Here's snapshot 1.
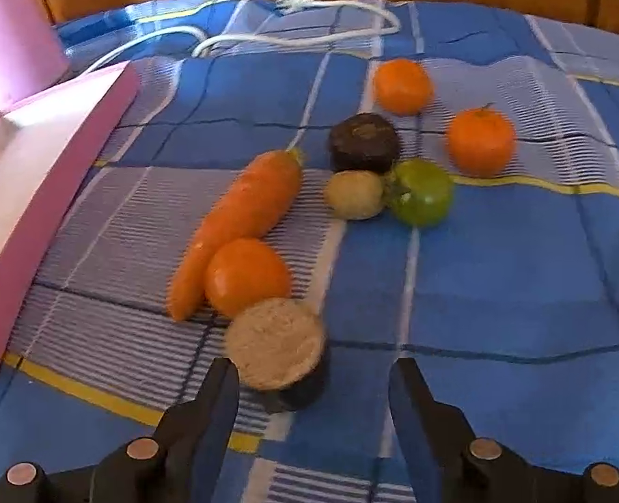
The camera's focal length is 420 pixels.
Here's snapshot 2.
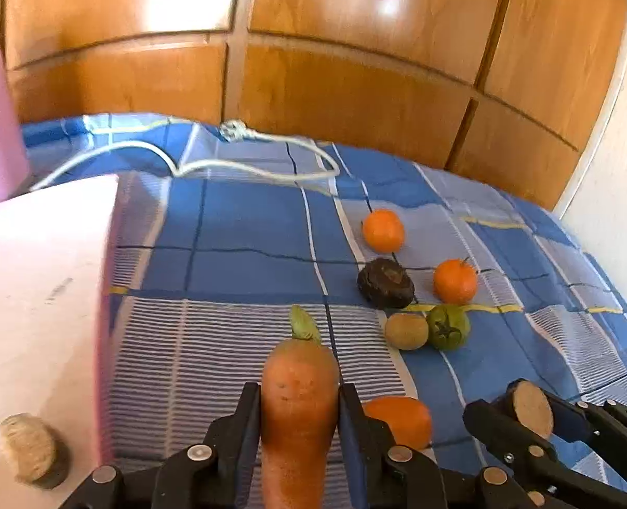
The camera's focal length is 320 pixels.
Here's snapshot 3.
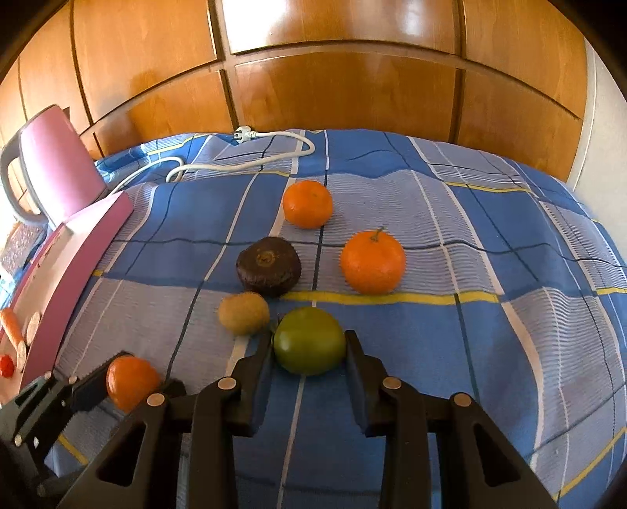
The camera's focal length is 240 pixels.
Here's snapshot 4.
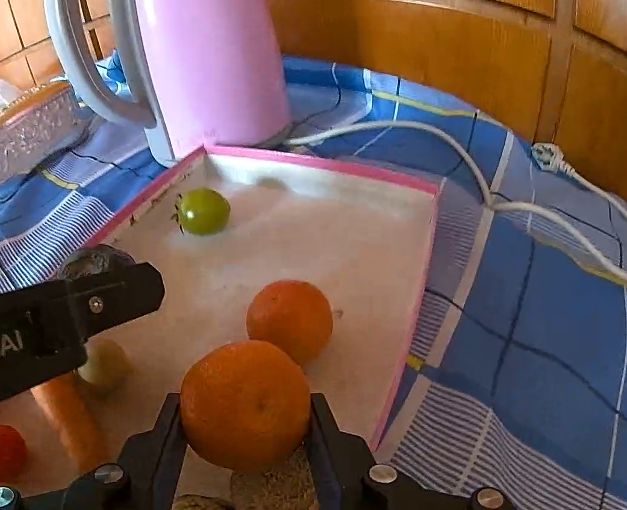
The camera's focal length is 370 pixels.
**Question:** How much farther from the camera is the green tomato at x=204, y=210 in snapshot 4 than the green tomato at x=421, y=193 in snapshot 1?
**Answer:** 0.045 m

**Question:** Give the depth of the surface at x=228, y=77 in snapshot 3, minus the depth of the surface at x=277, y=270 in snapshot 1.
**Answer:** 0.125 m

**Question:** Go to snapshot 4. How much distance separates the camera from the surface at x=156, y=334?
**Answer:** About 0.175 m

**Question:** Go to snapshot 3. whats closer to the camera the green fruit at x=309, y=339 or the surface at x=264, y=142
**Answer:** The green fruit at x=309, y=339

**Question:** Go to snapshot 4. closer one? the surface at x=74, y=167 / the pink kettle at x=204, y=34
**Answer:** The pink kettle at x=204, y=34

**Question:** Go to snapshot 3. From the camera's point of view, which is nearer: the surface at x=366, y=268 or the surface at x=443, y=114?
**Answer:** The surface at x=366, y=268

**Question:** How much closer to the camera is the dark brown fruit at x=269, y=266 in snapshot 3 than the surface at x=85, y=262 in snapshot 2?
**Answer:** 0.049 m

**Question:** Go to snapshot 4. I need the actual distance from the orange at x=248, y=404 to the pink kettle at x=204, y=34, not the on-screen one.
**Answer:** About 0.259 m

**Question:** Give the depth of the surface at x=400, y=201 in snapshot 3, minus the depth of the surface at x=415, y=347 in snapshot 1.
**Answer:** 0.046 m

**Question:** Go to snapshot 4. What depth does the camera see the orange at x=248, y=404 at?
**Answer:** About 0.088 m

